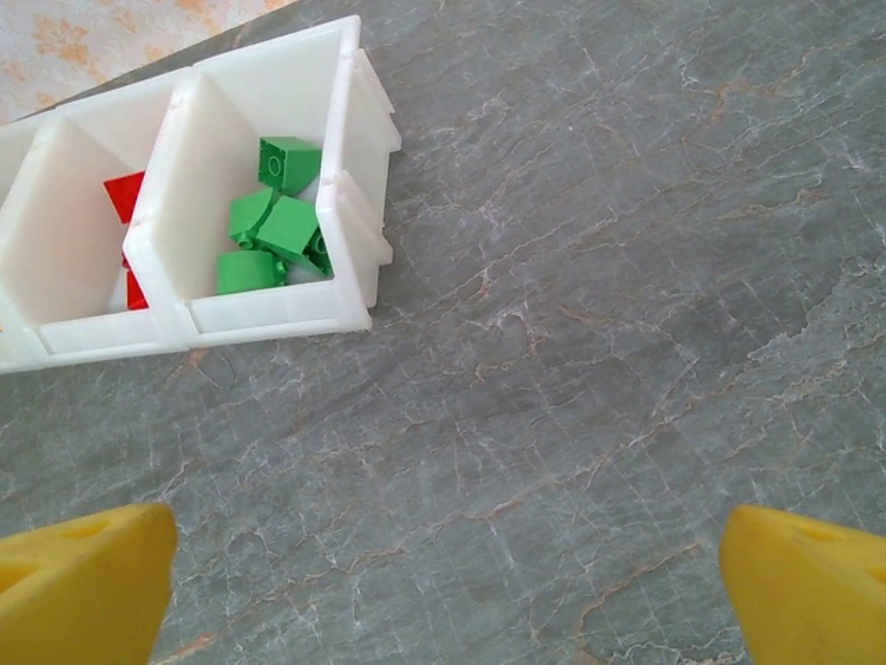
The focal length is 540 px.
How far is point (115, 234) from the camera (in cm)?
40.1
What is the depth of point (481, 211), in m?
0.328
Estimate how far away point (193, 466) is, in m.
0.319
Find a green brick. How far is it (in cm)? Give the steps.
Pixel: (291, 225)
Edge pixels: (274, 254), (304, 202)
Size in the image = sqrt((304 - 274)^2 + (254 - 202)^2) = 60 px
True size ≈ 3.6 cm
Depth = focal length * true size / size in the image = 540 * 3.6 / 60 = 32.4 cm
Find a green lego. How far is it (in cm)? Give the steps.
Pixel: (251, 211)
Edge pixels: (234, 241), (259, 191)
Size in the image = sqrt((259 - 234)^2 + (241 - 191)^2) = 56 px
True size ≈ 3.5 cm
Depth = focal length * true size / size in the image = 540 * 3.5 / 56 = 33.8 cm
